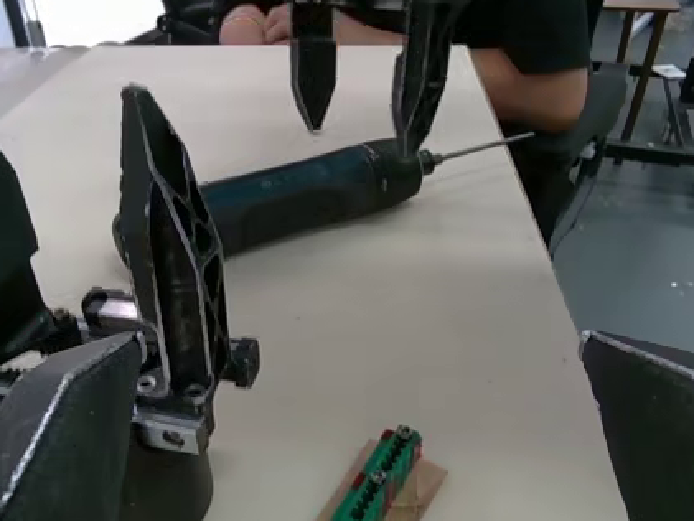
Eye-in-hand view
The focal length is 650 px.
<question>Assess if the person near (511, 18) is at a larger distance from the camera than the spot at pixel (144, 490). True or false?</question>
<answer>True.</answer>
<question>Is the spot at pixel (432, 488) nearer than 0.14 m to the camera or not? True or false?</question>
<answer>False.</answer>
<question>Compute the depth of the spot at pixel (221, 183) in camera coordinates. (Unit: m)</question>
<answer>0.335 m from the camera.</answer>
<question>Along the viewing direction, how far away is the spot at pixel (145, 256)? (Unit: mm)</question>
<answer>145 mm from the camera.</answer>
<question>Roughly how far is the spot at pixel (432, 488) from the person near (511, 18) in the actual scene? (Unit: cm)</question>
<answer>68.4 cm</answer>
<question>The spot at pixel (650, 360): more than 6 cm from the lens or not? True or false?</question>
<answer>True.</answer>
